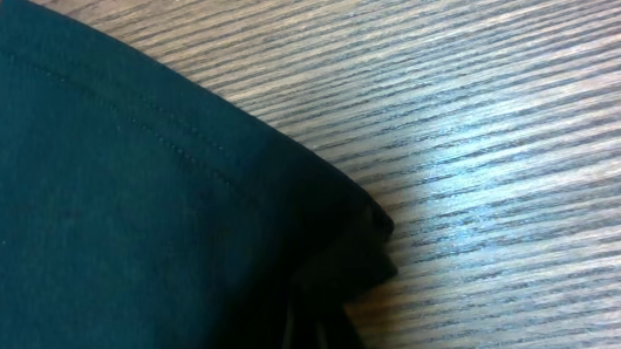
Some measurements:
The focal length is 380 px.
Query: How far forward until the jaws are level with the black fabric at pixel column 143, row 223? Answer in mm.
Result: 19 mm
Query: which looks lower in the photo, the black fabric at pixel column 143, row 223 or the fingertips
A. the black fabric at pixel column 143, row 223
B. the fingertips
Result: B
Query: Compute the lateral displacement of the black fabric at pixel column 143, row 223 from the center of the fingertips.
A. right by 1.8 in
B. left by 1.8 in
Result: B
